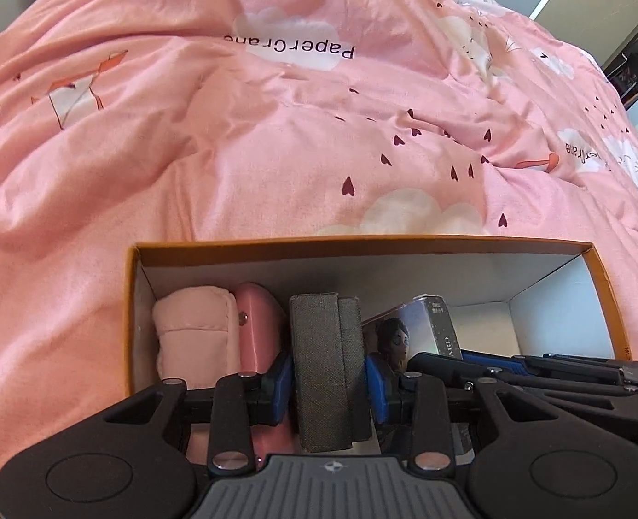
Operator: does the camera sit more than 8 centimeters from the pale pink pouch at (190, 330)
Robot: Yes
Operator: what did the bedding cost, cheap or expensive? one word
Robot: Unknown
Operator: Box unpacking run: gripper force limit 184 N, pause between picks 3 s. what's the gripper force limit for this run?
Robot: The gripper force limit is 184 N.
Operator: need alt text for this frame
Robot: A black gripper reaches into an open box of small items sitting on pink printed bedding.
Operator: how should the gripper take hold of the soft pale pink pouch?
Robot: Close slowly with light force around its middle so the soft fabric doesn't slip or get crushed.
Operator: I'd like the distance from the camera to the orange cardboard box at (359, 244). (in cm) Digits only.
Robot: 14.9
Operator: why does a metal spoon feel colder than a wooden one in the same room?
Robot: Metal conducts heat away from your hand faster than wood does.
